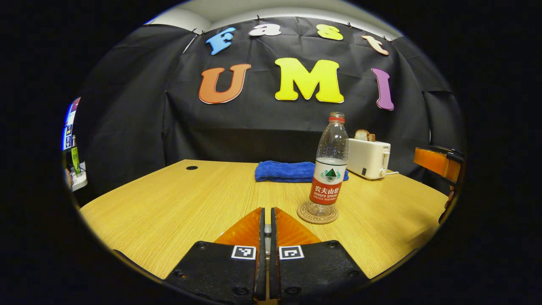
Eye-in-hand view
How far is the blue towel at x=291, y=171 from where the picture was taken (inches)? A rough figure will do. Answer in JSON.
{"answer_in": 18}
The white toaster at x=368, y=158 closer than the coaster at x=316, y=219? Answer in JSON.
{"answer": false}
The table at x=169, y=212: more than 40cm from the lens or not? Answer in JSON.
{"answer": false}
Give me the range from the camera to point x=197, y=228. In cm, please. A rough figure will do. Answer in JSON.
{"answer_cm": 18}
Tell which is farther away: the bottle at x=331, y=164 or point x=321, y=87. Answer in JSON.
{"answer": "point x=321, y=87"}
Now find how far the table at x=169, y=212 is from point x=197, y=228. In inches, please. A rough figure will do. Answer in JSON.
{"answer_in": 3}
